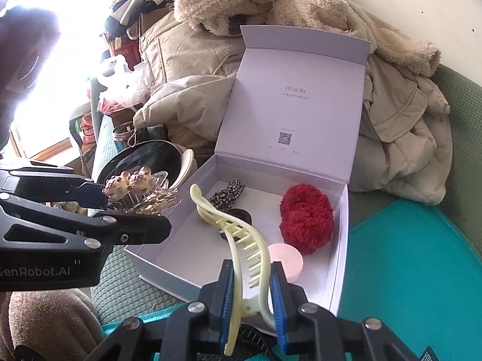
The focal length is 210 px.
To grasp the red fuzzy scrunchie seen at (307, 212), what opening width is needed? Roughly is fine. Approx. 7 cm.
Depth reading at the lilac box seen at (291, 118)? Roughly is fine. Approx. 31 cm.
